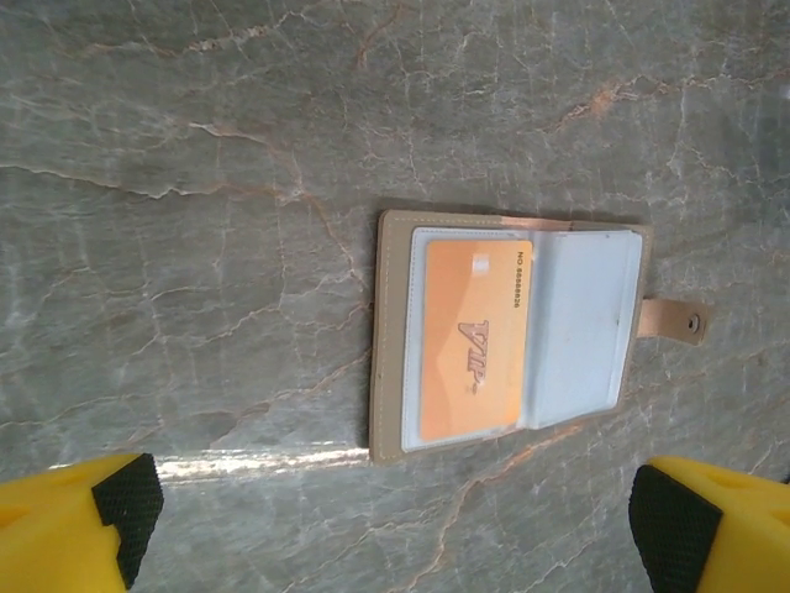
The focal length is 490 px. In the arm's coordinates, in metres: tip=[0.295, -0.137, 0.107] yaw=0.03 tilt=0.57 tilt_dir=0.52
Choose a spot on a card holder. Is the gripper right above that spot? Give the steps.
Card holder: at (512, 337)
Going straight down, the gripper lands at: (266, 348)
Offset right in the picture ~ 0.108 m
Offset up in the picture ~ -0.009 m, after correcting for the viewing angle (in raw pixels, the point is above the landing spot)
Picture right, in the arm's axes = (cos(yaw), sin(yaw)) = (cos(0.03), sin(0.03)) = (1.000, 0.030)
Picture up, in the arm's axes = (-sin(yaw), cos(yaw)) = (-0.030, 1.000)
Move = offset right * picture right + offset up * picture up = 0.108 * (1.000, 0.030) + (-0.009) * (-0.030, 1.000) = (0.108, -0.006) m
New position = tip + move = (0.295, -0.137) + (0.108, -0.006) = (0.403, -0.143) m
Distance to move = sqrt(0.108**2 + (-0.006)**2) = 0.108 m
Lined up (within 0.02 m)? 0.108 >= 0.02, so no
